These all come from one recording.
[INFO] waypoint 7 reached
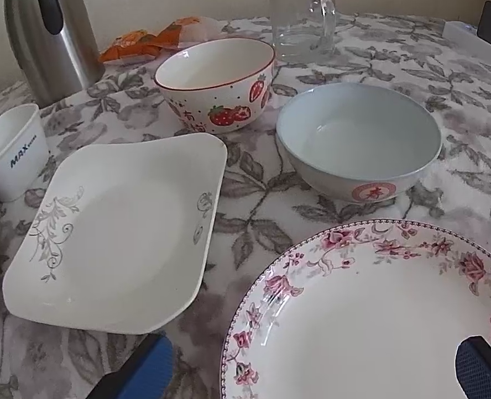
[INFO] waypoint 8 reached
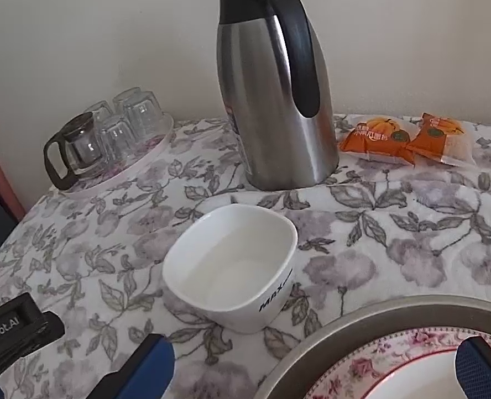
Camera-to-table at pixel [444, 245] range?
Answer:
287 millimeters.
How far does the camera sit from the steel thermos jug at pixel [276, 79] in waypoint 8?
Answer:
340 millimeters.
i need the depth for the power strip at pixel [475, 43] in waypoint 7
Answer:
391 millimeters.
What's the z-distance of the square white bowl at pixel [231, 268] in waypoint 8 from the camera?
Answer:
340 millimeters.
